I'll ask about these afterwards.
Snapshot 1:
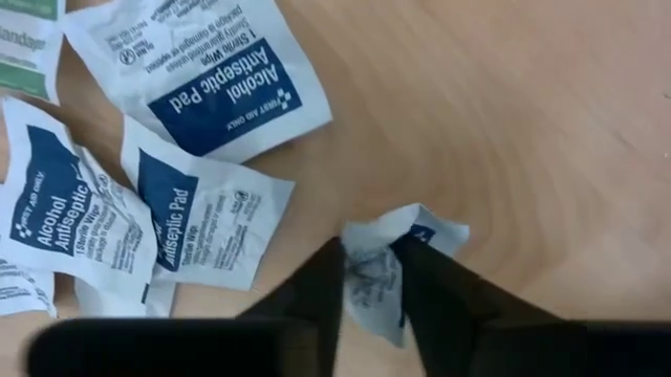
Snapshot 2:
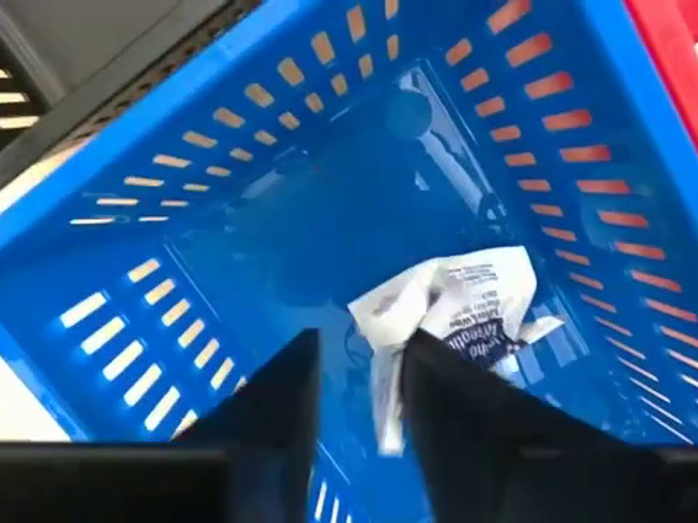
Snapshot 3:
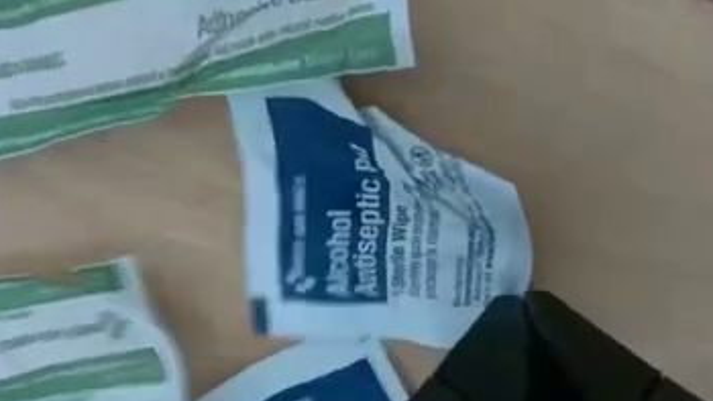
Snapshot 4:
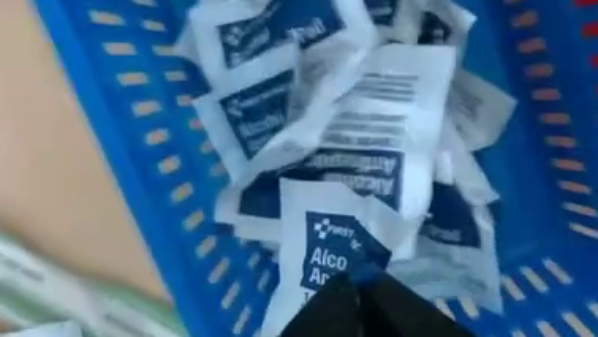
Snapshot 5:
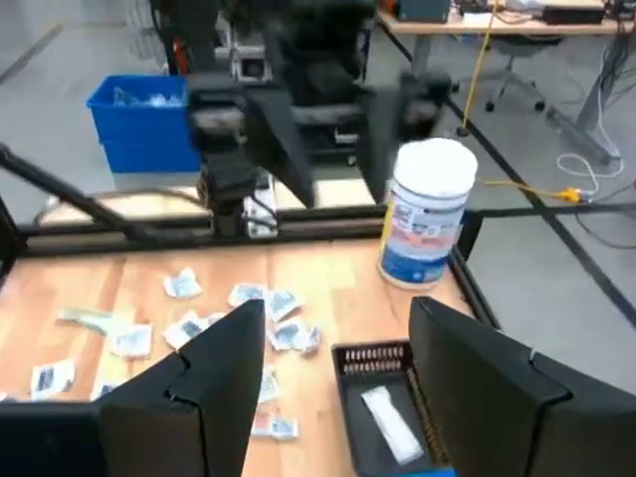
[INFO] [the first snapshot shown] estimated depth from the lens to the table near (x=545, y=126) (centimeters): 9.1
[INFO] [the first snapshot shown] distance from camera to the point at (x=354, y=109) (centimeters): 9.0
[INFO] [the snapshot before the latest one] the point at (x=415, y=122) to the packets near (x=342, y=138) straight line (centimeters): 1.7
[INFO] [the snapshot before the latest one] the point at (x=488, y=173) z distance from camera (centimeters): 15.6
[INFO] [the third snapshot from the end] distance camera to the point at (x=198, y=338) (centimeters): 12.4
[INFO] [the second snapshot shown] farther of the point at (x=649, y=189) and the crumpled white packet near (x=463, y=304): crumpled white packet near (x=463, y=304)
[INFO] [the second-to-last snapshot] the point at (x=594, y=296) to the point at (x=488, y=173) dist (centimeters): 4.5
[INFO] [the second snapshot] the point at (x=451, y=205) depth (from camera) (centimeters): 12.8
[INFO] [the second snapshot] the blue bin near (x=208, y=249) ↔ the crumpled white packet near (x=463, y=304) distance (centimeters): 7.2
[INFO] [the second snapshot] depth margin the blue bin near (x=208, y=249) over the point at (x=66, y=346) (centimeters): 4.4
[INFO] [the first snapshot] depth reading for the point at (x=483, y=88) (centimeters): 8.7
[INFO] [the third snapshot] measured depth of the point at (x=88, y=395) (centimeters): 12.8
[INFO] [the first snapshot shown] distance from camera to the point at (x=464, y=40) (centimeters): 8.3
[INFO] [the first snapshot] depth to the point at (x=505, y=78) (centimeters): 8.6
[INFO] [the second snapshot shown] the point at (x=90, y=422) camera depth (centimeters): 8.6
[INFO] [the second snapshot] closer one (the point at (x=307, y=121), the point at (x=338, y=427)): point at (x=307, y=121)
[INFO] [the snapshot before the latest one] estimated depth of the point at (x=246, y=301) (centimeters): 12.5
